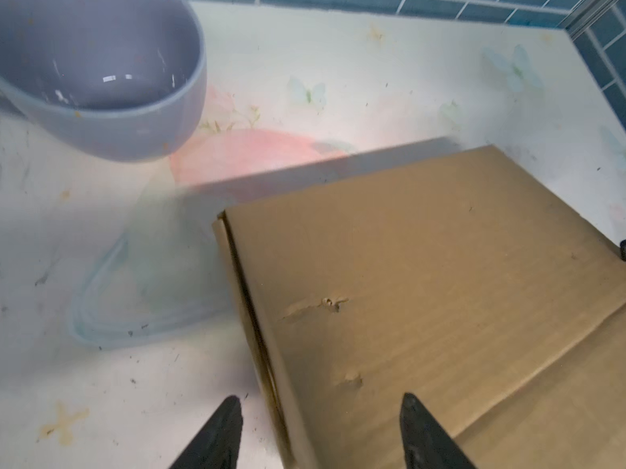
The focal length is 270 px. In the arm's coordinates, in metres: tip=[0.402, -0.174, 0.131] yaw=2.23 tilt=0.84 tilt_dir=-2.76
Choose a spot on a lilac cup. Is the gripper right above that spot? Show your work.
Lilac cup: at (89, 72)
Spot straight below the gripper: (292, 393)
Error right in the image ~ -0.154 m
Error up in the image ~ 0.211 m
Image right, in the arm's axes = (cos(yaw), sin(yaw)) = (cos(2.23), sin(2.23)) = (-0.612, 0.790)
Image up, in the arm's axes = (-sin(yaw), cos(yaw)) = (-0.790, -0.612)
Move = error right * image right + error up * image up = -0.154 * (-0.612, 0.790) + 0.211 * (-0.790, -0.612) = (-0.072, -0.251) m
Goal = tip + move = (0.402, -0.174) + (-0.072, -0.251) = (0.330, -0.425) m
Distance to move = sqrt((-0.072)**2 + (-0.251)**2) = 0.261 m
Lined up (within 0.02 m)? 0.261 >= 0.02, so no
